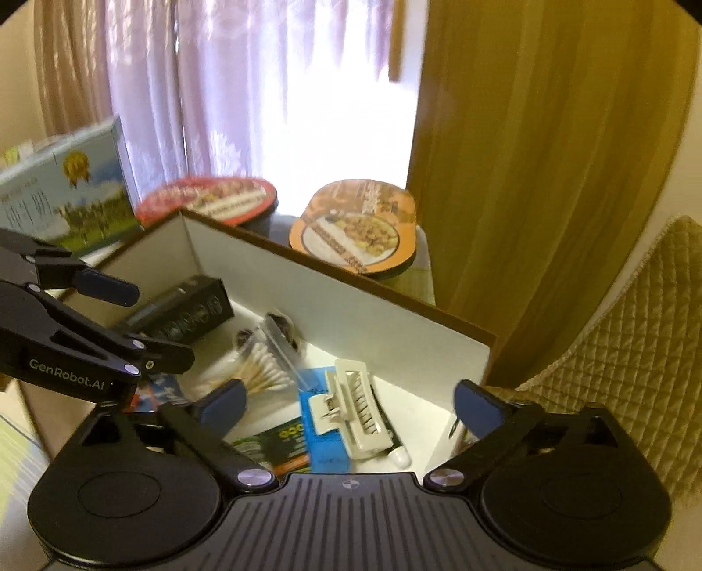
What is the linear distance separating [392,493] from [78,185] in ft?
1.874

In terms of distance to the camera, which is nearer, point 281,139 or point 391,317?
point 391,317

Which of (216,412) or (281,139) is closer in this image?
(216,412)

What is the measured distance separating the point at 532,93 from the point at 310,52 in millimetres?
928

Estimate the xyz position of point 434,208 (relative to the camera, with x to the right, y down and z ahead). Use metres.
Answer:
(0.132, -0.152, 0.492)

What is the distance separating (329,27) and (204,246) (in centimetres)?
104.0

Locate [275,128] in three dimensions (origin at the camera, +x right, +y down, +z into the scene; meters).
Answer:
(-0.296, -0.698, 1.149)

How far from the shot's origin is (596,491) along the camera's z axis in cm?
4.2

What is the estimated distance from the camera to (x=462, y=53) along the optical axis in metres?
0.318

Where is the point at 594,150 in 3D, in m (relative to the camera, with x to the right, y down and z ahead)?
(0.391, -0.247, 0.374)

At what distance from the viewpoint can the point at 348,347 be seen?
30.7cm

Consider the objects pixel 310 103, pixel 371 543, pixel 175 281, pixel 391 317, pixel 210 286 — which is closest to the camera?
pixel 371 543

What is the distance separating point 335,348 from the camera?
0.321m

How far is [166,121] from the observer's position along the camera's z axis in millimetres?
1075

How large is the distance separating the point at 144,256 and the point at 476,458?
0.354 m

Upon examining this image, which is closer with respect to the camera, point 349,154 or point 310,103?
point 310,103

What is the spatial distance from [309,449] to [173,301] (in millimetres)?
184

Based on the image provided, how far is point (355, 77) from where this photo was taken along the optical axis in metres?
0.977

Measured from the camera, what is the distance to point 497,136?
1.293 ft

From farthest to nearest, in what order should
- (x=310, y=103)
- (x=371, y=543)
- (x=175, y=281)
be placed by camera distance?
(x=310, y=103) → (x=175, y=281) → (x=371, y=543)

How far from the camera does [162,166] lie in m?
1.230

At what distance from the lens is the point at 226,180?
0.417m

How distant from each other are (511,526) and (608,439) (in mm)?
48
